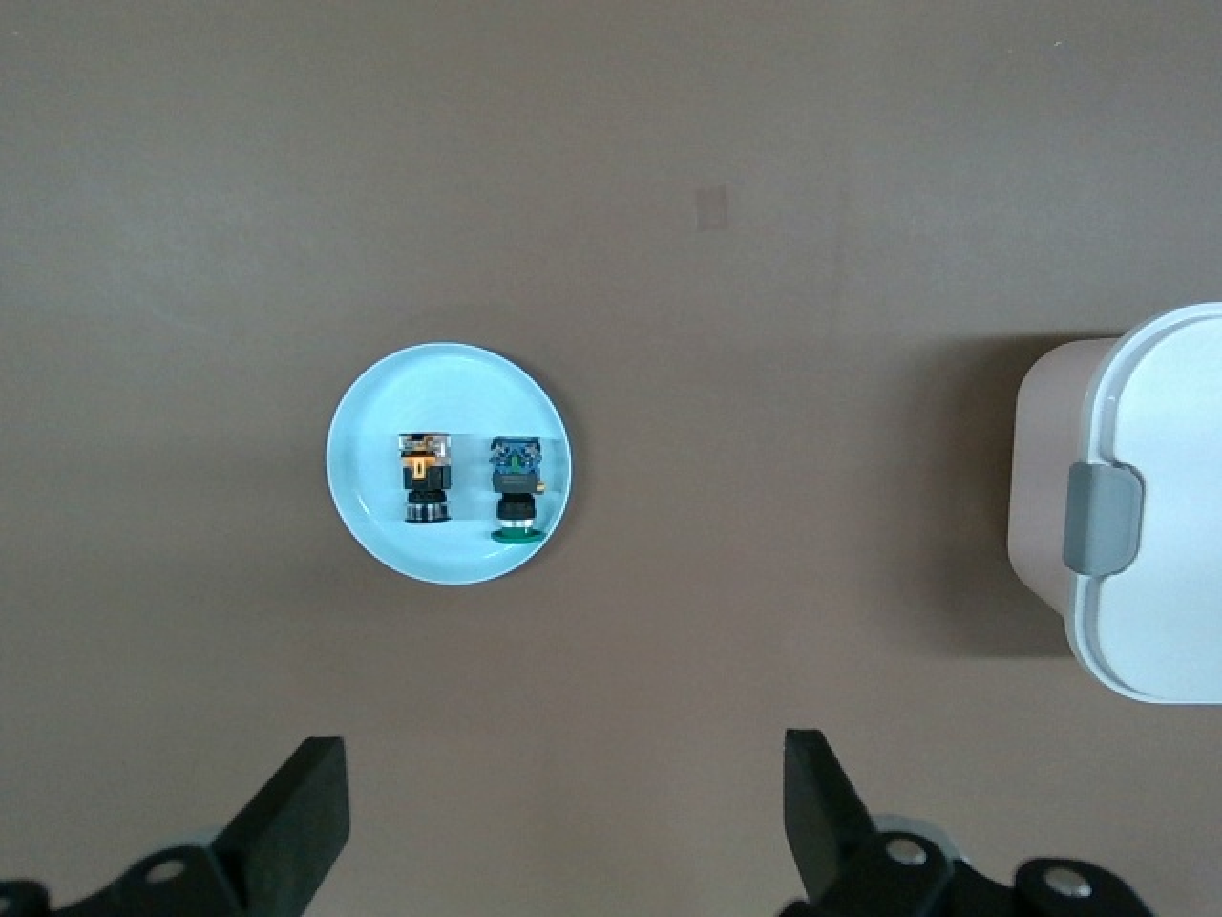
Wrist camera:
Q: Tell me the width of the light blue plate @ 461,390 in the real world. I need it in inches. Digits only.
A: 7
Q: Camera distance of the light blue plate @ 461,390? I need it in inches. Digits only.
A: 22
